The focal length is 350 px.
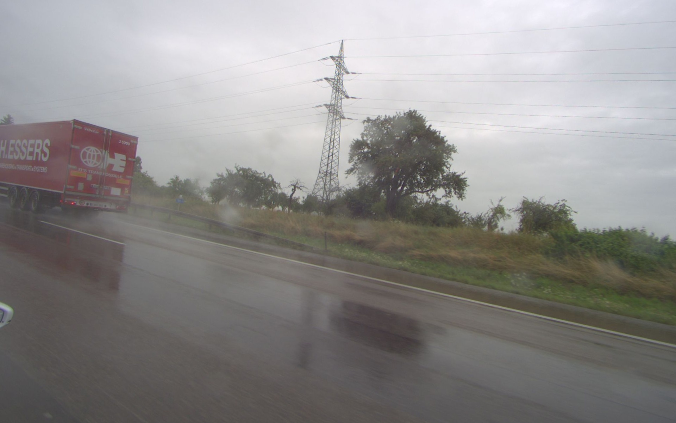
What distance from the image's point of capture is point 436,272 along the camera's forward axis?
1366 cm

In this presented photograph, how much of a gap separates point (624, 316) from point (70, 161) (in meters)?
18.4

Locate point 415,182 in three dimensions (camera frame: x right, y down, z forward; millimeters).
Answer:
(9701, -4811, 44547)

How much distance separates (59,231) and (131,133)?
185 inches

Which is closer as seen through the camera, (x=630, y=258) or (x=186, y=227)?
(x=630, y=258)

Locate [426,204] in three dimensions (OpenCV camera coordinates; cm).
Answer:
(1558, -281, 6211)

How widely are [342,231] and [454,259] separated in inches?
266

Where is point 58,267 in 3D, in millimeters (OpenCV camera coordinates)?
(-10817, 1712, 13384)

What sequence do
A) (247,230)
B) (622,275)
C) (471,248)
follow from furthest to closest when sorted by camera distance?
(247,230) → (471,248) → (622,275)

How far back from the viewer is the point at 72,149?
40.2 feet

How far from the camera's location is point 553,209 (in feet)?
179

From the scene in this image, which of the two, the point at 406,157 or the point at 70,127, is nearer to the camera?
the point at 70,127

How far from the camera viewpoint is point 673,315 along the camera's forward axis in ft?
33.0

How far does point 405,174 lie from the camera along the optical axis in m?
36.6

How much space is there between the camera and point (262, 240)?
17.7m

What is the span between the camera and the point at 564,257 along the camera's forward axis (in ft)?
49.3

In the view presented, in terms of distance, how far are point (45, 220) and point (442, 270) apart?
15.7 m

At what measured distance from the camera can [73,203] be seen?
13.6m

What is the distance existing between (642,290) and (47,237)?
21.9m

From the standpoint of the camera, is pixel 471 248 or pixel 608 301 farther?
pixel 471 248

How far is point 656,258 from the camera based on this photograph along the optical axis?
1381 centimetres

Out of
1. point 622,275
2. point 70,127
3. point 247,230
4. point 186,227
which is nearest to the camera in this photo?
point 70,127

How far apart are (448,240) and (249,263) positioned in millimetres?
11462
